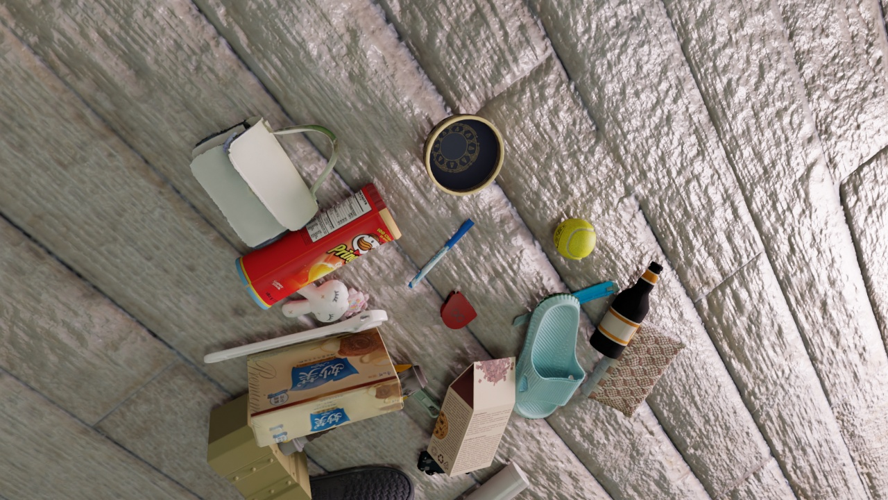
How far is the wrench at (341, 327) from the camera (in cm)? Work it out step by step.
Edge pixels: (207, 363), (386, 314)
Actual size parallel to the image plane ≈ 27.7 cm
Apparent size = √((386 - 207)² + (363 - 314)²) = 186 px
Focal length ≈ 640 px
Distance from the camera = focal length × actual size / apparent size = 640 × 27.7 / 186 = 95.3 cm
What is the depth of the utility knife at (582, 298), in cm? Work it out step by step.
Edge pixels: (513, 319), (618, 284)
Actual size parallel to the image plane ≈ 18.9 cm
Apparent size = √((618 - 513)² + (319 - 284)²) = 111 px
Distance from the camera = focal length × actual size / apparent size = 640 × 18.9 / 111 = 109.0 cm
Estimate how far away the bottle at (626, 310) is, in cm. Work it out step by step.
Edge pixels: (658, 263), (601, 353)
Actual size parallel to the image plane ≈ 18.6 cm
Apparent size = √((658 - 601)² + (353 - 263)²) = 107 px
Distance from the camera = focal length × actual size / apparent size = 640 × 18.6 / 107 = 111.3 cm
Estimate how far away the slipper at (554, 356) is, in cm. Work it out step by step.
Edge pixels: (554, 293), (548, 416)
Actual size parallel to the image plane ≈ 21.2 cm
Apparent size = √((554 - 548)² + (416 - 293)²) = 123 px
Distance from the camera = focal length × actual size / apparent size = 640 × 21.2 / 123 = 110.3 cm
